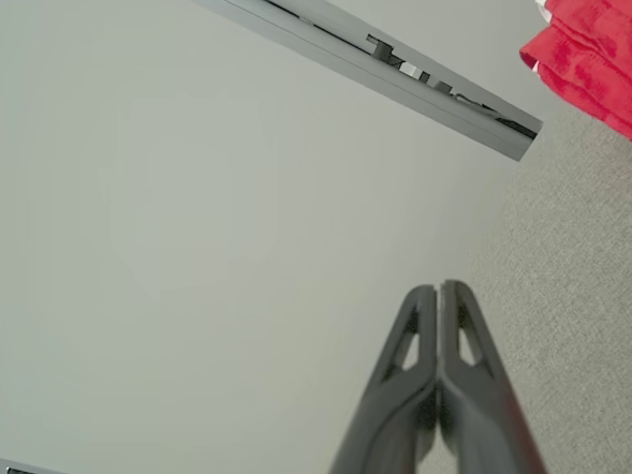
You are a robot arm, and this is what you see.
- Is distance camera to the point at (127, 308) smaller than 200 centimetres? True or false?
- true
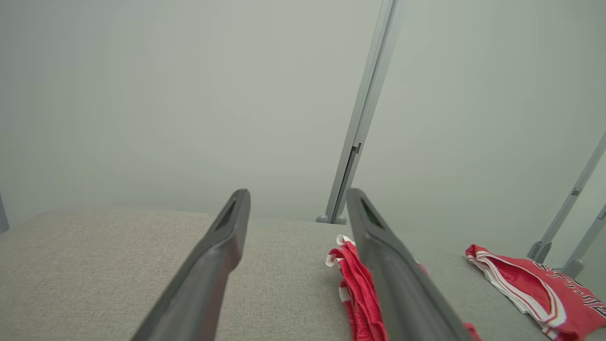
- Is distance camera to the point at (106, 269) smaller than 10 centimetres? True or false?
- false
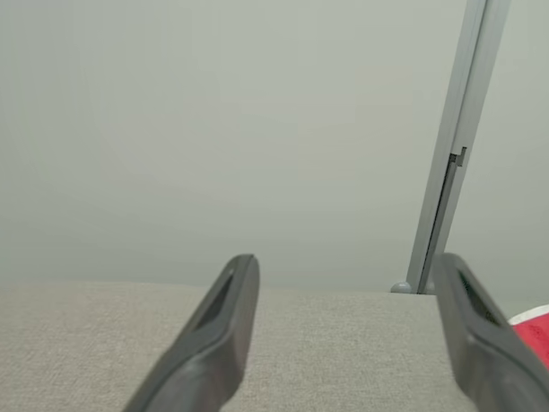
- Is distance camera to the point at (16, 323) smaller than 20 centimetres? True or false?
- false
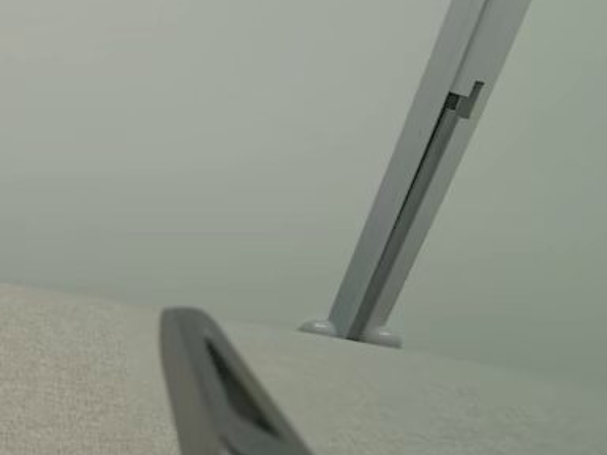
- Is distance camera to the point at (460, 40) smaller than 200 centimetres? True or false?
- true
